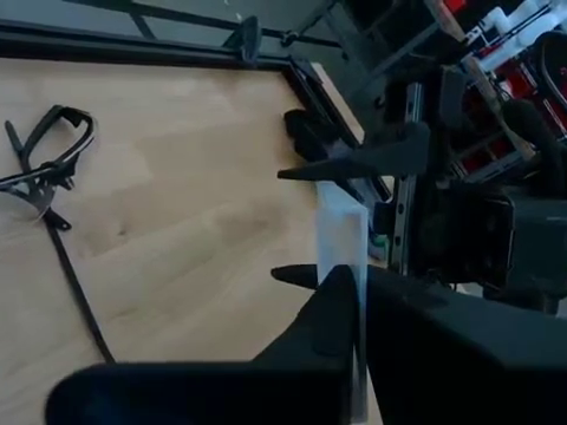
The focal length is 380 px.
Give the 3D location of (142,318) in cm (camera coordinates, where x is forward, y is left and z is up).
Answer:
(28.6, 10.1, -7.7)

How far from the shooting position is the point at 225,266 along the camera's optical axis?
1.192 ft

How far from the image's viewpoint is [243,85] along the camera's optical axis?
547 mm

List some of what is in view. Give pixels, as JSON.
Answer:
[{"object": "strip", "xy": [340, 242]}, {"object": "black zip tie", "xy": [79, 295]}]

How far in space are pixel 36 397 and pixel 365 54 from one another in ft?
10.829

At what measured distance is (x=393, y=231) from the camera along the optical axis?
0.250 meters

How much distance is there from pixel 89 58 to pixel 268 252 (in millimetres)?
249

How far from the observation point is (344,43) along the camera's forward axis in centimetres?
299.8

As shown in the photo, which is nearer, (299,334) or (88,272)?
(299,334)

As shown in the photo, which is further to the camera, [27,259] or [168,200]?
[168,200]

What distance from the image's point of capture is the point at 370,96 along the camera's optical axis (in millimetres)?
3429

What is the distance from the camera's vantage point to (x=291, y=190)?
500 mm

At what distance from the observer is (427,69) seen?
0.218 meters

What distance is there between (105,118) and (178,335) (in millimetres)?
200

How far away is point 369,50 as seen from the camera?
3229 mm

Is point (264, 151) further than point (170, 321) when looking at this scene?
Yes

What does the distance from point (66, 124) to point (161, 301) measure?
0.161 meters

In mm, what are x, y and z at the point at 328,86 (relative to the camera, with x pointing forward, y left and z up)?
(776, -94, 256)
